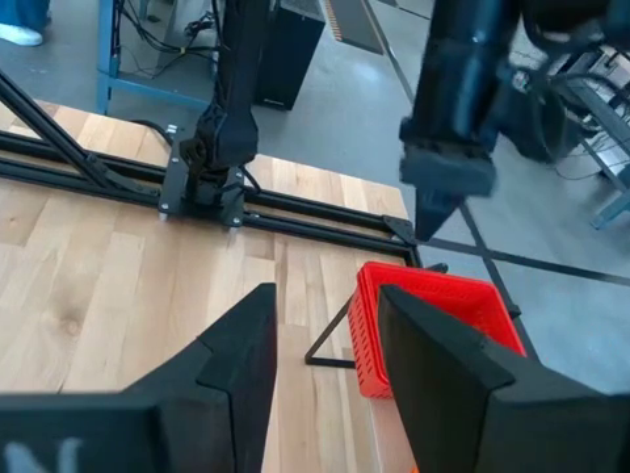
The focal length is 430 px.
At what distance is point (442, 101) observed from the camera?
30.3 centimetres

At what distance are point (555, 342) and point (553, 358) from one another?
119mm

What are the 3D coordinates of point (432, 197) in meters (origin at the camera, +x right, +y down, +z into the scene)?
(0.092, -0.031, 0.337)

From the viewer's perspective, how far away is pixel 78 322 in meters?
0.47

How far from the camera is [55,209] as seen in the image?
0.56 metres

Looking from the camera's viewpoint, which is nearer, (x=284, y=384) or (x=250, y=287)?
(x=284, y=384)

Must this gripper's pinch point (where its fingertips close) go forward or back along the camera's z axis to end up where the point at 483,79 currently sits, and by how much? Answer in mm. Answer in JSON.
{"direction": "forward", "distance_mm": 182}

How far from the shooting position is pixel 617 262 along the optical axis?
114.64 inches

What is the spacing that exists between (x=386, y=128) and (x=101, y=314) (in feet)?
8.64

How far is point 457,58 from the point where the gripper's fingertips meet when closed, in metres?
0.24

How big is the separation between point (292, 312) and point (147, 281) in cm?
20.2

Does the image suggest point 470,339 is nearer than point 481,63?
Yes

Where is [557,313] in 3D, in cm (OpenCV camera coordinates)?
(129.1, 41.0, 230.3)

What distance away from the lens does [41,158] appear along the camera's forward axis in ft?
1.96

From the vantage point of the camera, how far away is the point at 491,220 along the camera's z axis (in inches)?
105.26

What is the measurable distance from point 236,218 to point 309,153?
5.810ft

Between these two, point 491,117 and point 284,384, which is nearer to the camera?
point 491,117

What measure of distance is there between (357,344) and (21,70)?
7.390 ft

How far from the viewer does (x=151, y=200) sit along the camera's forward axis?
613mm

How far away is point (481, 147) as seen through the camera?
0.941ft

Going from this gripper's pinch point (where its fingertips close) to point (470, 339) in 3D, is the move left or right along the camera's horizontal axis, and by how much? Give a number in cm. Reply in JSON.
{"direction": "right", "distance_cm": 2.3}

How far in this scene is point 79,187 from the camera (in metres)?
0.58

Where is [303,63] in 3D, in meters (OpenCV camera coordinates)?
(-0.069, -1.003, 2.427)

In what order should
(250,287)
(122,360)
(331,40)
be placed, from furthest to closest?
(331,40) > (250,287) > (122,360)

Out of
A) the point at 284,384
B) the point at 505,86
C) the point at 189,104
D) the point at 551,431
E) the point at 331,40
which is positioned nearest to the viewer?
the point at 551,431

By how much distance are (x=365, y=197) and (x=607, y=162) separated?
383.8 cm

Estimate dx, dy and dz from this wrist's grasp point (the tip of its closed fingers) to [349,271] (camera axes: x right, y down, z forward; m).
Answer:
(0.051, 0.039, 0.583)
